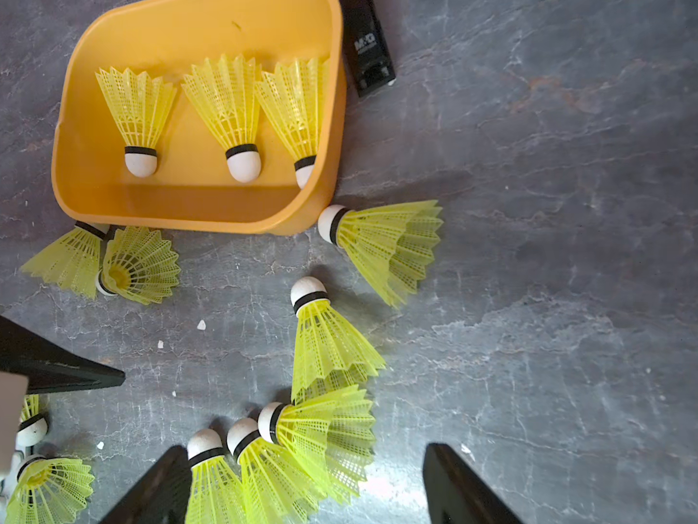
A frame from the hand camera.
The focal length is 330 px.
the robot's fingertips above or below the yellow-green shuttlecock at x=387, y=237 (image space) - below
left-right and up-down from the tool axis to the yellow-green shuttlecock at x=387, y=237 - 4.5 cm right, then 2.6 cm up
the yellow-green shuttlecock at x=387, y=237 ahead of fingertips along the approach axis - 11.4 cm
